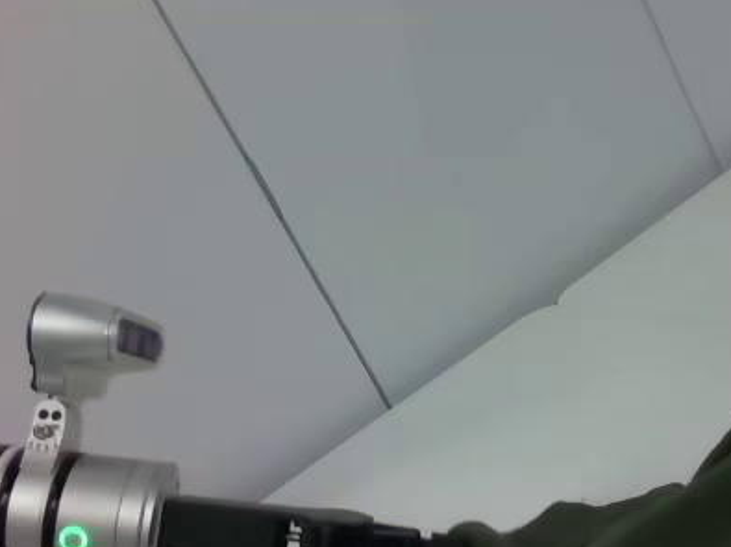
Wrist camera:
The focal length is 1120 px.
Pixel (587, 235) to pixel (520, 342), how far?
Options: 0.076 meters | 0.147 meters | 0.284 meters

0.147 meters

how far is pixel (728, 370) from pixel (50, 366) in real life
Options: 0.733 meters | 0.391 meters

0.391 meters

Depth comparison between pixel (728, 370) and pixel (171, 453): which is farther?
Options: pixel (728, 370) | pixel (171, 453)

pixel (171, 453)

quick check: pixel (520, 342) or pixel (50, 366) closer to cam?
Options: pixel (520, 342) | pixel (50, 366)

pixel (50, 366)

Taking depth into account, what's the distance between pixel (32, 470) and pixel (171, 453)?
Options: 1.249 meters | 0.370 meters | 0.680 meters

0.370 meters

Pixel (598, 461) and pixel (587, 235): which is further from the camera?
Options: pixel (587, 235) | pixel (598, 461)

pixel (587, 235)

So how far away from us is pixel (32, 470) in this picture?
Options: 0.276 meters | 0.514 meters | 0.958 meters | 1.785 meters

0.514 meters

